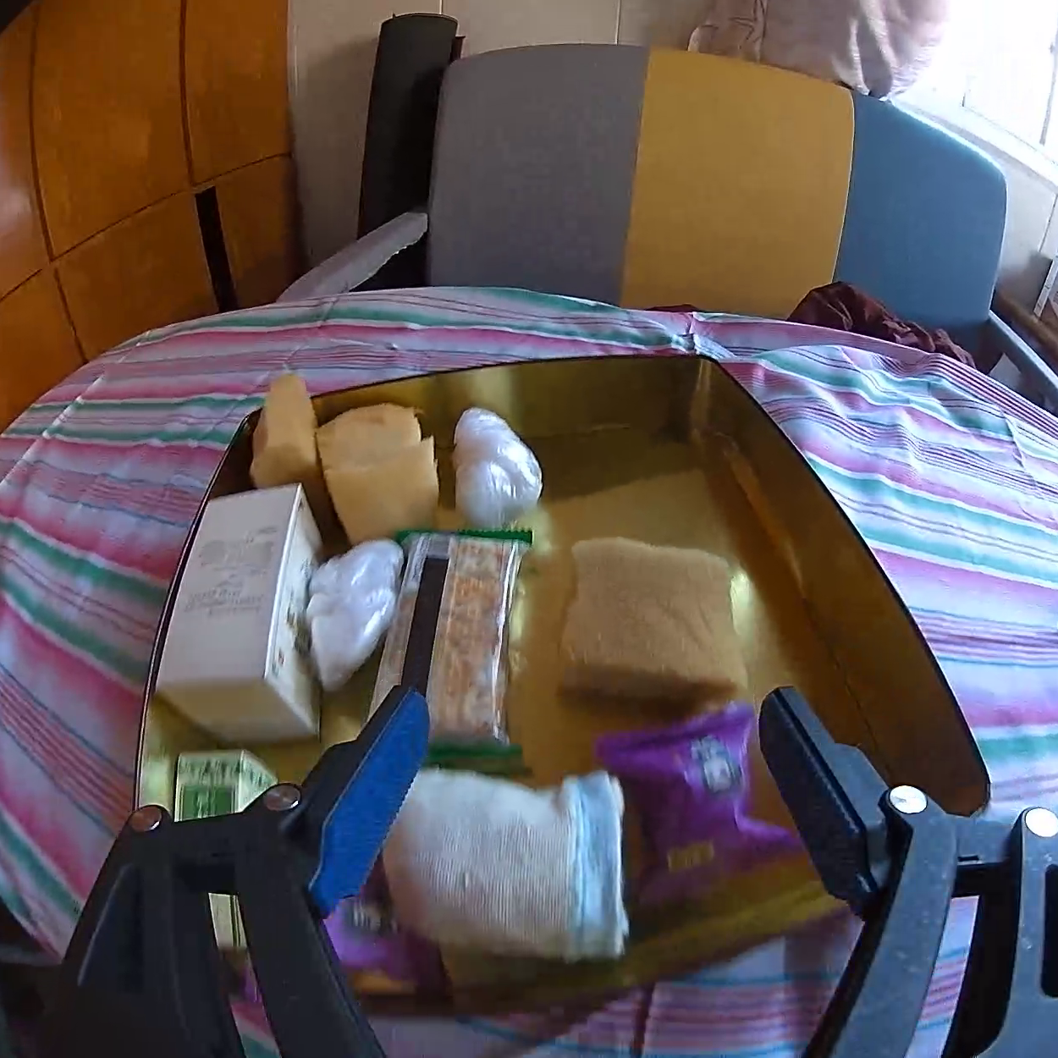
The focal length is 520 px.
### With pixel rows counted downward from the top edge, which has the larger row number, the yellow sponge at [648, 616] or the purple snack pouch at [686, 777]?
The purple snack pouch.

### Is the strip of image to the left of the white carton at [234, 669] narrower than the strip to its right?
Yes.

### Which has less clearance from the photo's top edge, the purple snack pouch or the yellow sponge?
The yellow sponge.

